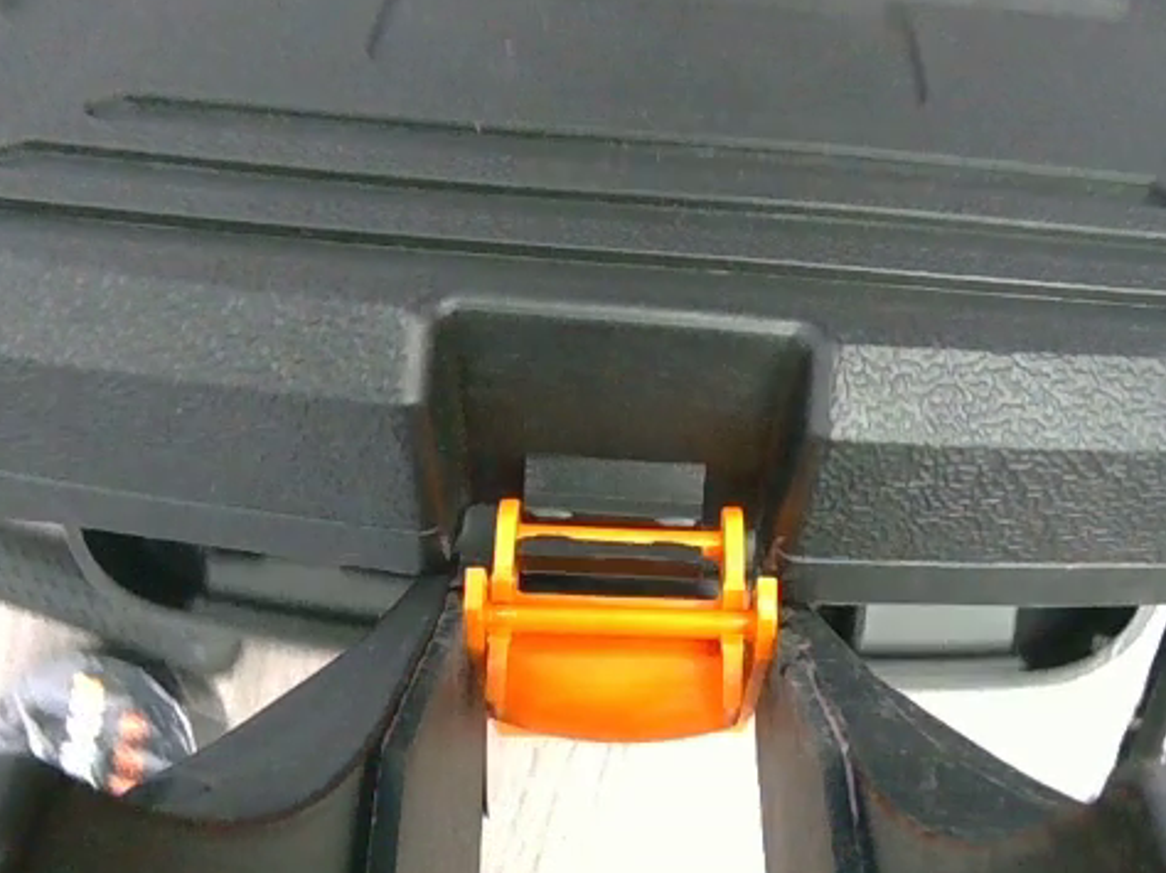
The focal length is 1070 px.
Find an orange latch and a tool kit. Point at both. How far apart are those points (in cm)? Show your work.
Orange latch: at (606, 667), depth ~ 12.5 cm
Tool kit: at (613, 288), depth ~ 11.9 cm
Difference across the image ~ 4.4 cm
Depth difference = 12.5 - 11.9 = 0.6 cm
Distance = sqrt(difference across the image**2 + depth difference**2) = sqrt(4.4**2 + 0.6**2) = 4.4 cm
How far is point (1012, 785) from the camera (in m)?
0.08
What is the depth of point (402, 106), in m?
0.14
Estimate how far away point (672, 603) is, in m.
0.12
